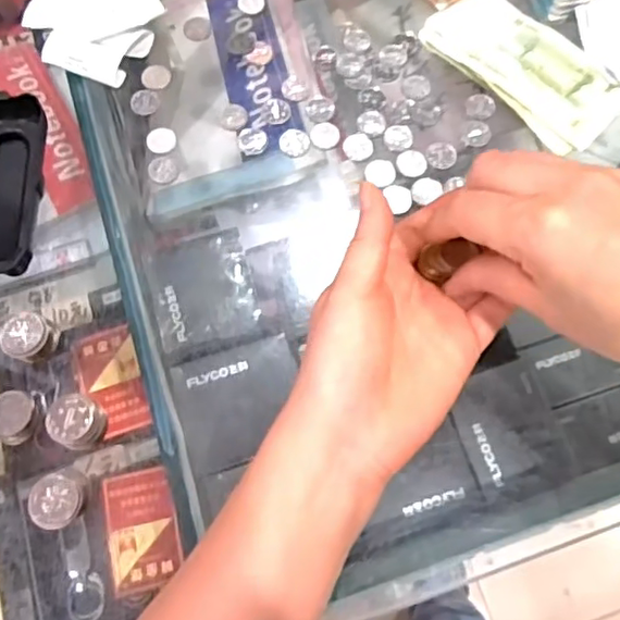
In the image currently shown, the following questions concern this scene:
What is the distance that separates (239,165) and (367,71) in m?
0.159

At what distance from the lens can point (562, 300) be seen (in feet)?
0.840

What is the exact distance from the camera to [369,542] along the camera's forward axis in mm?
388

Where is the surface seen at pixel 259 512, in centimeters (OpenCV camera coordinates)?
(-2.1, 8.3, 27.7)

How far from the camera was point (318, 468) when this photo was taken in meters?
0.278

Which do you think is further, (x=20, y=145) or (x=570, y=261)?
(x=20, y=145)

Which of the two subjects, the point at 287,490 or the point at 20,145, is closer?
the point at 287,490

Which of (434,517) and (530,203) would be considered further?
(434,517)

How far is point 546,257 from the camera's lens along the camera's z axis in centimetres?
24.6

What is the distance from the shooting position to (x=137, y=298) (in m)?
0.369

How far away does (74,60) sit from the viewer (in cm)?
40.3

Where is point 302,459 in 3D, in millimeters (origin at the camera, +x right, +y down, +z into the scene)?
(-3, 62, 277)

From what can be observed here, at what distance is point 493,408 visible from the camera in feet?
1.373

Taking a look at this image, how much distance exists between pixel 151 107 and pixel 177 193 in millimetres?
131

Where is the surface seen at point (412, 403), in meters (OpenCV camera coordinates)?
(0.045, 0.041, 0.293)

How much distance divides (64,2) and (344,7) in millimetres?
357

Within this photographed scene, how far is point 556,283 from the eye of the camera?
250mm

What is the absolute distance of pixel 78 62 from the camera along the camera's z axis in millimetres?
403

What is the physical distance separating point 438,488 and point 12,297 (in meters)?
0.375

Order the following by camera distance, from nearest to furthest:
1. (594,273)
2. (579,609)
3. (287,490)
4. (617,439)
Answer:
1. (594,273)
2. (287,490)
3. (617,439)
4. (579,609)

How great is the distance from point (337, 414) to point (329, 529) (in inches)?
1.89

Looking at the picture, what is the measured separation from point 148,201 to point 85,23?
0.516 ft

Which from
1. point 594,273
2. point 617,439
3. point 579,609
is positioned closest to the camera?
point 594,273
